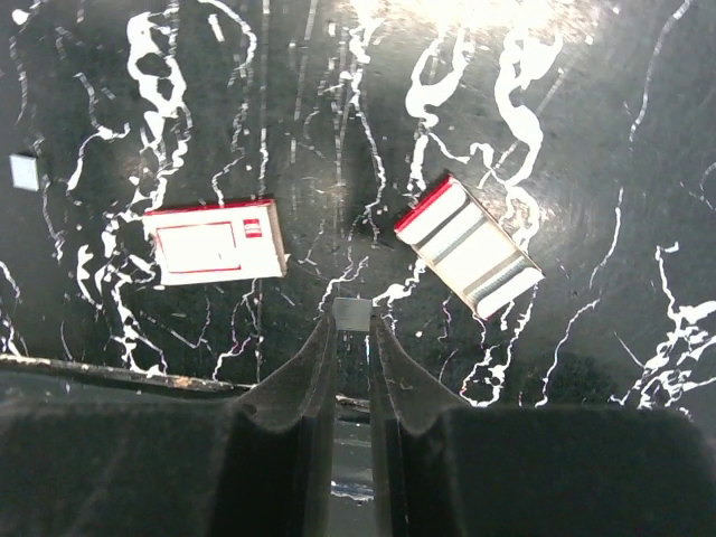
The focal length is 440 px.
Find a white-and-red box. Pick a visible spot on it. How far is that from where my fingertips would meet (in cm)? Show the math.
Where the fingertips would meet: pixel (354, 331), depth ≈ 14.9 cm
White-and-red box: pixel (209, 243), depth ≈ 22.6 cm
Ahead = object depth - fingertip depth = 22.6 - 14.9 = 7.7 cm
Right of the fingertips ≈ -7.5 cm
Down from the fingertips ≈ -3.5 cm
Total distance = √(ahead² + right² + down²) = √(7.7² + (-7.5)² + (-3.5)²) = 11.3 cm
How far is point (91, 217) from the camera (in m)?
0.24
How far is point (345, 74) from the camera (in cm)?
19.9
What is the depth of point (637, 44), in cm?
18.6
